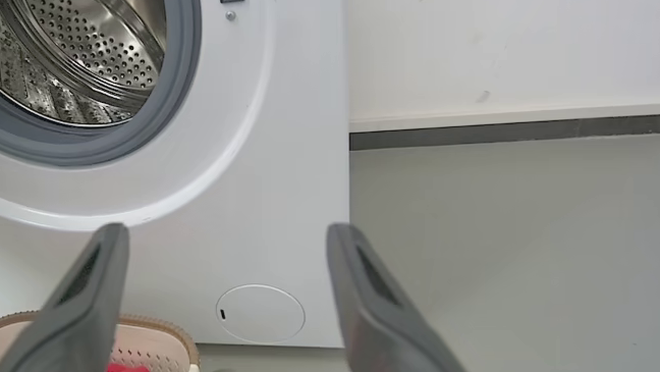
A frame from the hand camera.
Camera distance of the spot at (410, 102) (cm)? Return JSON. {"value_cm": 113.6}
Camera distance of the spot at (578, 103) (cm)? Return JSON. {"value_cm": 114.4}
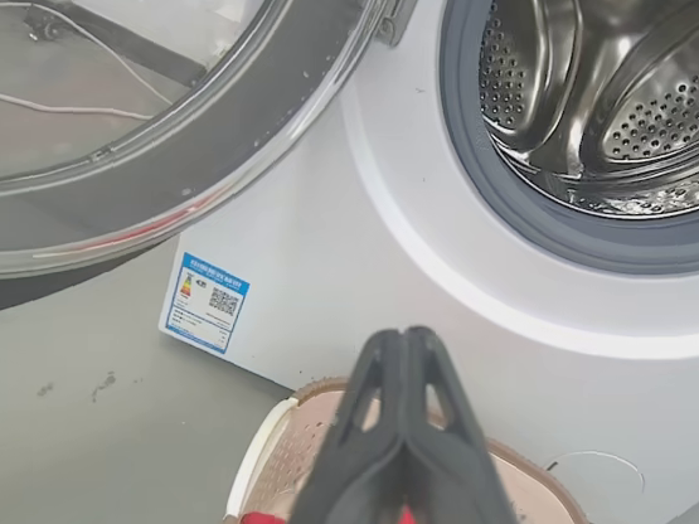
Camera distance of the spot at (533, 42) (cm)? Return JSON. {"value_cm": 78.9}
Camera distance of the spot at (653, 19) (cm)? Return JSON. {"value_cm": 75.4}
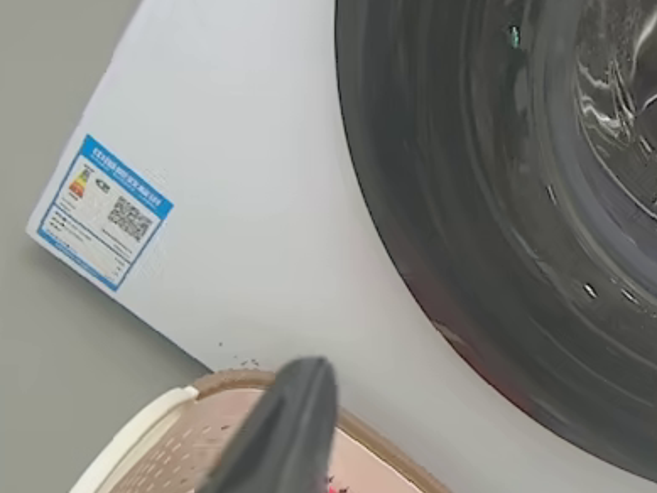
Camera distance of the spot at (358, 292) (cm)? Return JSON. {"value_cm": 56.8}
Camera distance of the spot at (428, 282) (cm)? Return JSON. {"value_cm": 48.9}
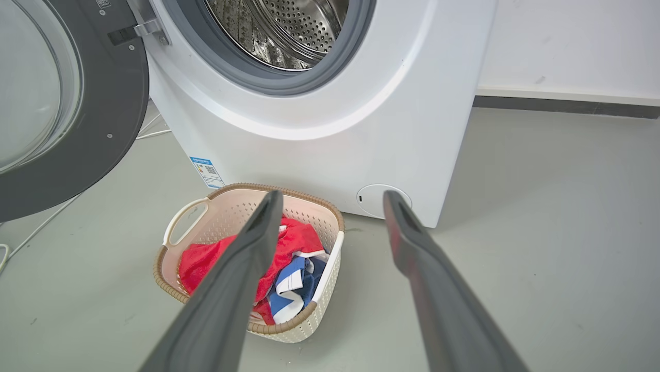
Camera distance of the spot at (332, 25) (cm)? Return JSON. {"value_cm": 68.2}
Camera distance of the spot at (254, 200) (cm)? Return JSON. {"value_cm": 55.3}
